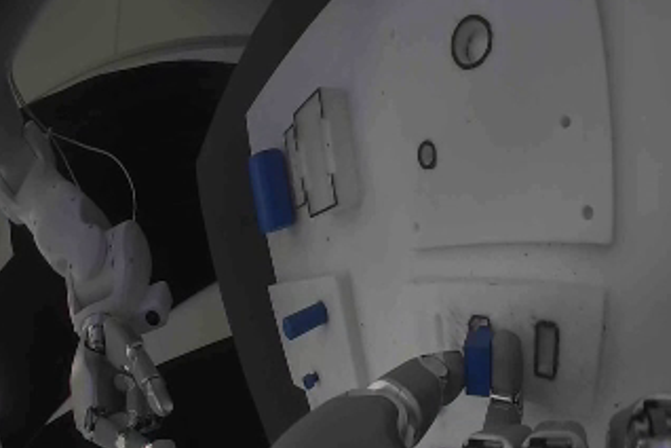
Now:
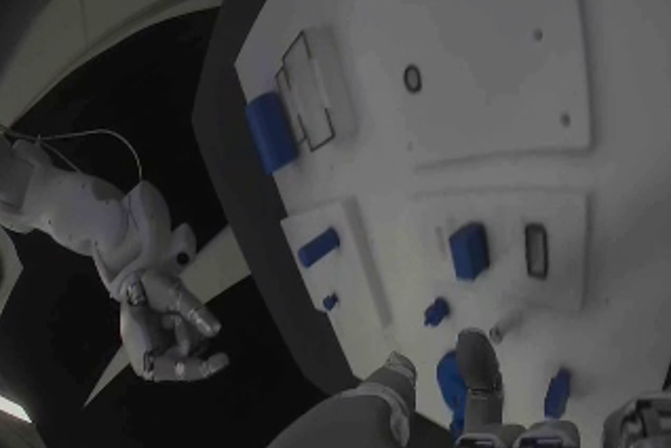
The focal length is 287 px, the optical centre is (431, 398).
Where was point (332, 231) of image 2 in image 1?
[321, 305]
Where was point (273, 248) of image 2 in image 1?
[257, 312]
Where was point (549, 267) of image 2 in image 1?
[559, 368]
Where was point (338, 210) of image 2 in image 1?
[330, 284]
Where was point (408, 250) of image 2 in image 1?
[401, 337]
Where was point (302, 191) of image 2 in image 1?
[295, 258]
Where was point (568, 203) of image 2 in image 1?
[585, 301]
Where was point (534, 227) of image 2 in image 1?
[546, 324]
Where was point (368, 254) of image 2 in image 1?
[357, 336]
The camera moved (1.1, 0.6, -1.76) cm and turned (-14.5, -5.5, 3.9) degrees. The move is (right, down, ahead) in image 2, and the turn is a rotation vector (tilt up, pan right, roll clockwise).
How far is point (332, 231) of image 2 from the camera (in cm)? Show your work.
Same point in image 1: (321, 305)
Lens distortion: too large to triangulate
Estimated depth ≈ 23.3 cm
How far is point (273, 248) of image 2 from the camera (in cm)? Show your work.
Same point in image 1: (257, 312)
Lens distortion: too large to triangulate
Estimated depth ≈ 41.1 cm
